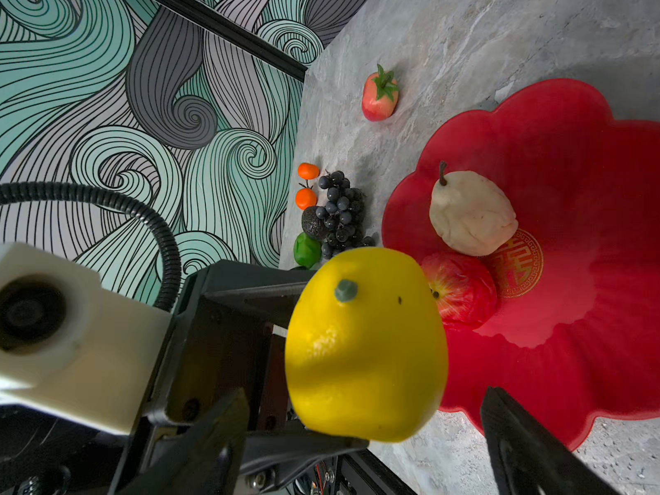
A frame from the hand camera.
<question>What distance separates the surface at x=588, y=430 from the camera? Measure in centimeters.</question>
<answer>14.1 centimeters</answer>
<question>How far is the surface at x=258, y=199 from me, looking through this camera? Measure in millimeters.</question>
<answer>768 millimeters</answer>
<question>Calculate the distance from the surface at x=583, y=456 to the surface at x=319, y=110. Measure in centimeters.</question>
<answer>68.3 centimeters</answer>
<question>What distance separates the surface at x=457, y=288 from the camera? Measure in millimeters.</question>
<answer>216 millimeters</answer>
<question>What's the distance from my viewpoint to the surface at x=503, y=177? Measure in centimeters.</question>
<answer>24.4 centimeters</answer>
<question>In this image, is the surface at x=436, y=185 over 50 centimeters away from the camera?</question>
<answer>no</answer>
